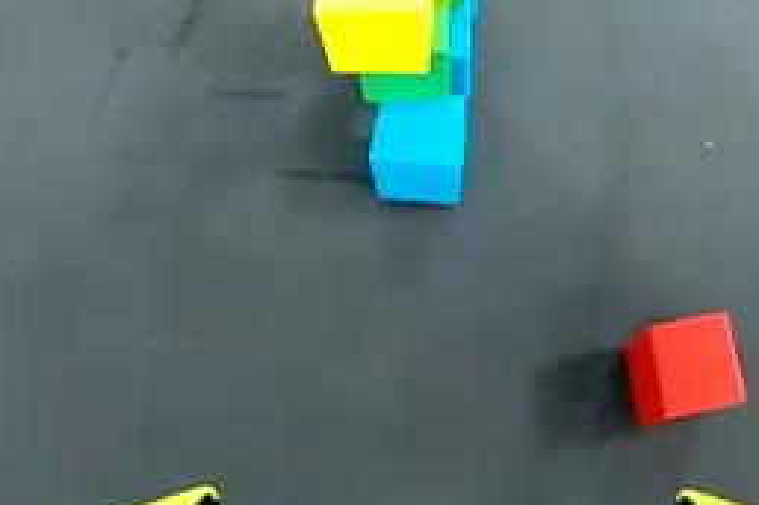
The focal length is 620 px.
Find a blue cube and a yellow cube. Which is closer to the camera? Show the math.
Blue cube: at (420, 143), depth ≈ 20.8 cm
Yellow cube: at (373, 10), depth ≈ 15.7 cm
Comparison: 15.7 < 20.8
Closer to the camera: yellow cube
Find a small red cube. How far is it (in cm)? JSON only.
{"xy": [683, 364], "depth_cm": 18.6}
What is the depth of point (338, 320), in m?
0.222
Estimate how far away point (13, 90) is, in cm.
26.0
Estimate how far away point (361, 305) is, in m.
0.223
